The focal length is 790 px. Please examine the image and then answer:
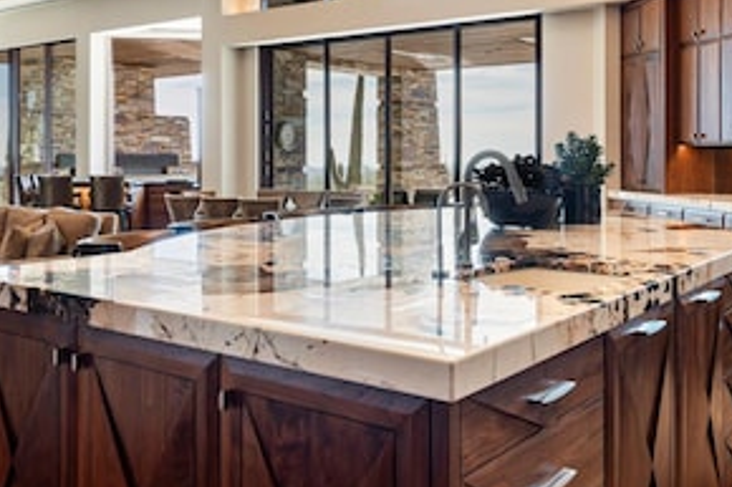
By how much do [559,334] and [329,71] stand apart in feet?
25.9

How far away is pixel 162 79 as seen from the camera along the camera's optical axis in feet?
37.6

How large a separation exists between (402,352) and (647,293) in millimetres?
836

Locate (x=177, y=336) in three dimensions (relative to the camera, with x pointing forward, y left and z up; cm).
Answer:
(167, 38, -18)

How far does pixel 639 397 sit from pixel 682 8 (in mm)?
5114

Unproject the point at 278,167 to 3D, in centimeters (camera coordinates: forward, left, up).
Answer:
(962, 105, 95)

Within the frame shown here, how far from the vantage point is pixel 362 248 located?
2.76 m

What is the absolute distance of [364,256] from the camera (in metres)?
2.56

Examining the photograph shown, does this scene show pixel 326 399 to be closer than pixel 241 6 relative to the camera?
Yes

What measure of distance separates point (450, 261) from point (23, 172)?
33.5ft

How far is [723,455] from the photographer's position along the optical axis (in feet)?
8.71

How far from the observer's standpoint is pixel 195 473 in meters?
1.70

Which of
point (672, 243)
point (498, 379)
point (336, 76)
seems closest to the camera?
point (498, 379)

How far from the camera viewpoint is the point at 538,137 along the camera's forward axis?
24.9 feet

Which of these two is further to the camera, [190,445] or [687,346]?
[687,346]

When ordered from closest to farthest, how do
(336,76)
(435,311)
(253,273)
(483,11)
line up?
(435,311) < (253,273) < (483,11) < (336,76)

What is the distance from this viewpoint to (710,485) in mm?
2539

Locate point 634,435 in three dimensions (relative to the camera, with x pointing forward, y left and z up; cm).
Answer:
(196, -65, -45)

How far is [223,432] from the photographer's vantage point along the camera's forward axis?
1.63 metres

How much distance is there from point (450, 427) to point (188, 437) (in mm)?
641

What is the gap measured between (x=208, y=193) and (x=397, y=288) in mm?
7608

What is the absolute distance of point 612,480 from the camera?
1850 mm

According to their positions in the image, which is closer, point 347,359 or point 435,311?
point 347,359
